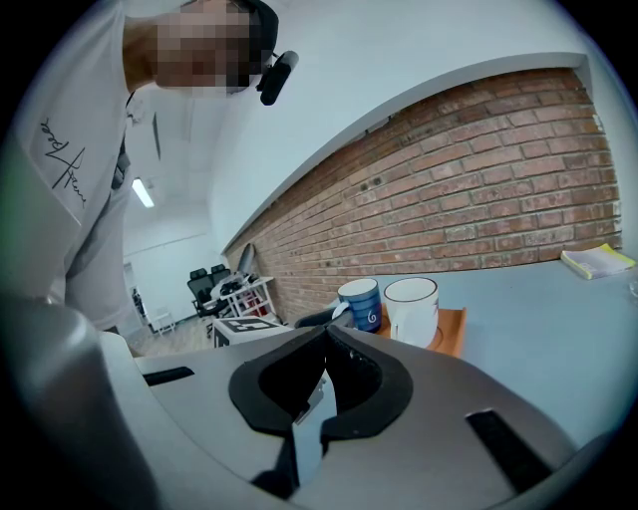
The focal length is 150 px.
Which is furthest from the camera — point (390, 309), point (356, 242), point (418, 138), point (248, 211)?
point (248, 211)

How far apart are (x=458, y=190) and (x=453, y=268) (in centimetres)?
29.0

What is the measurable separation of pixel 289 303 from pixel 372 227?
1.213 metres

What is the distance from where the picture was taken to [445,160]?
1.311 ft

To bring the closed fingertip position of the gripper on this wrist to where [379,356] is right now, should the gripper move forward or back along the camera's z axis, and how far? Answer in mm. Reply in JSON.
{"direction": "back", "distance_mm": 41}

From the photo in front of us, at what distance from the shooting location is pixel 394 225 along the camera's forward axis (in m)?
0.611

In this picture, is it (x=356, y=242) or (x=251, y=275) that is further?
(x=251, y=275)

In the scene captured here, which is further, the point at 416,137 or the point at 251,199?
the point at 251,199

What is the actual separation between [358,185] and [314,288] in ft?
2.576

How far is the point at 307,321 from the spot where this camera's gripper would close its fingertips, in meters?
0.133

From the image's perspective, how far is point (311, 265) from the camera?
108.3 centimetres

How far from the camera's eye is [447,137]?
1.191ft

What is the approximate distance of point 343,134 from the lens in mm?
527

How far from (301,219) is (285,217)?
0.200 meters

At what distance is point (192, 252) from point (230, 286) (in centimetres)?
296.8

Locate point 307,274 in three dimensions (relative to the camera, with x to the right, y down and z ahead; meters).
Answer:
(-0.133, 0.150, 1.152)

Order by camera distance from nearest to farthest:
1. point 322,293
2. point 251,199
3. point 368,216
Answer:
point 368,216
point 322,293
point 251,199

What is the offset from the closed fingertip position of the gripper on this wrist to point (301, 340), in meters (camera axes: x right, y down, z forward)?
(-0.007, -0.001, -0.022)

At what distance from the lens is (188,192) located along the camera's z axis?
9.061 ft

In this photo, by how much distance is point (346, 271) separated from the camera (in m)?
0.870

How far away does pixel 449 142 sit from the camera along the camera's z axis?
36.6cm

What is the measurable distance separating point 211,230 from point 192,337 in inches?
103.03

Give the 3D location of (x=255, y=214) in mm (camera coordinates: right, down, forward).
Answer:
(-649, -379, 1323)

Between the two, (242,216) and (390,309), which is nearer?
(390,309)

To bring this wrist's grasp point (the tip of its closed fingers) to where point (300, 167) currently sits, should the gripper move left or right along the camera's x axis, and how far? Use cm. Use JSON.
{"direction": "left", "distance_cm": 12.1}

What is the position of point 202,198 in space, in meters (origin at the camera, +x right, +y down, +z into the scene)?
(-3.294, -1.522, 3.299)

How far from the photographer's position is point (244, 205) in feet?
4.512
